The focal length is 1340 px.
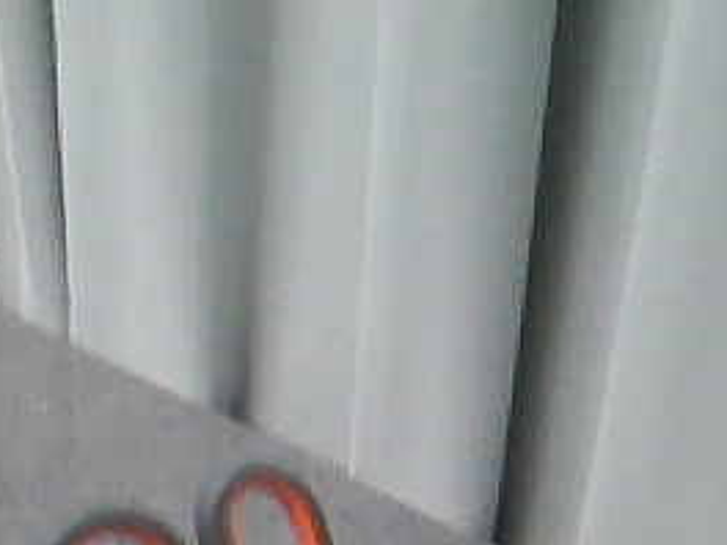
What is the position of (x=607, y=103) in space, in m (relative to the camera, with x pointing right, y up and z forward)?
(0.090, 0.062, 0.522)

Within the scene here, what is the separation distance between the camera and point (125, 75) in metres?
0.617

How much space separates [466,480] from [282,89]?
0.634 ft

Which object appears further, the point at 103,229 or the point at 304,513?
the point at 103,229

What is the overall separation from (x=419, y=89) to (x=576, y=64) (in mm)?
61

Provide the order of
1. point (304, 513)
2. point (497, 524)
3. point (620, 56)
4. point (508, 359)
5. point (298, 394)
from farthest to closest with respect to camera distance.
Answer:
point (298, 394)
point (497, 524)
point (508, 359)
point (620, 56)
point (304, 513)

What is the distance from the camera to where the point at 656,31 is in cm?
48.2

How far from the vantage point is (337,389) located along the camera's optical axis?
0.625 m

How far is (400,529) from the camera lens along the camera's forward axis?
0.581 m

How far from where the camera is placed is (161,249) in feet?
2.127

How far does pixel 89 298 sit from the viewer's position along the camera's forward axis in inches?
27.40

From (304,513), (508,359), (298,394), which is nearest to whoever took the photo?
(304,513)

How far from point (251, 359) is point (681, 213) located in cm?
26.2

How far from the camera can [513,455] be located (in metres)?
0.595

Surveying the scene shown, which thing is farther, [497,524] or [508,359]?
[497,524]

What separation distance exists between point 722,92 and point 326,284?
21.6 centimetres

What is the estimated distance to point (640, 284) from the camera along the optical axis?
49.9 centimetres

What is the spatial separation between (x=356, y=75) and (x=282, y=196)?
0.083 metres

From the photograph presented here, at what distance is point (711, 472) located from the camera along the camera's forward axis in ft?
1.680

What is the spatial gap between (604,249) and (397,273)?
0.272 ft

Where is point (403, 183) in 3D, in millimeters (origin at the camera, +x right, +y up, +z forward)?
(15, 35, 540)

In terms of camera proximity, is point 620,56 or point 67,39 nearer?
point 620,56

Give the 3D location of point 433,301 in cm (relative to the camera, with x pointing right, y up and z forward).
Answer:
(2.9, -1.2, 55.5)
